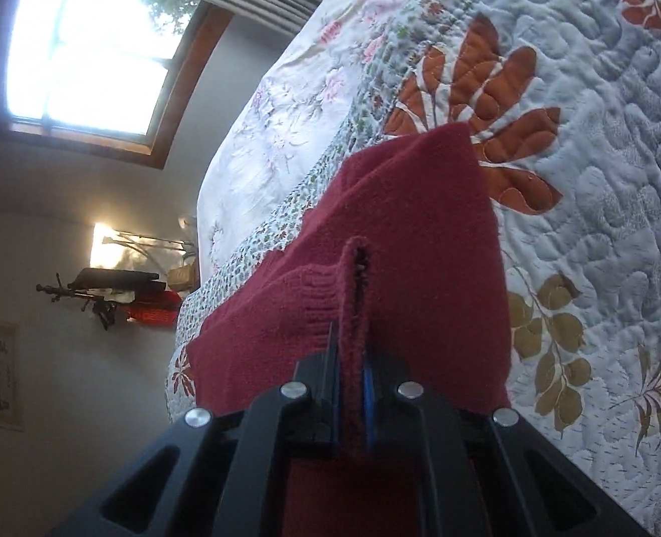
Query: Would you say point (196, 195) is behind point (152, 40), depth-wise, from the camera's view? Answer yes or no.
Result: Yes
Query: Work out which of point (282, 83) and point (169, 274) is closer to the camera.
Result: Point (282, 83) is the nearer one.
Query: What's the distance to point (109, 290) from the camera position in metres?
Result: About 1.90 metres from the camera.
Query: Can you measure point (109, 290) to point (169, 274) in metres?
Result: Just about 0.69 metres.
Query: Estimate the camera's range to point (280, 148). [metres]
Result: Roughly 0.80 metres from the viewpoint.
Query: What's the z-distance of point (399, 229) from the camera in metres?
Result: 0.14 metres or so.
Query: Measure point (282, 83) to point (280, 148), straight line. [metres]
Result: approx 0.26 metres
